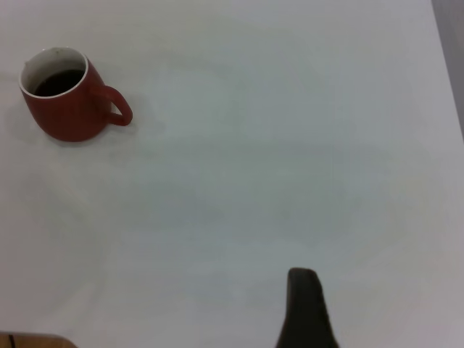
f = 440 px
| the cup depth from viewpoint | 0.514 m |
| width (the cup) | 0.095 m |
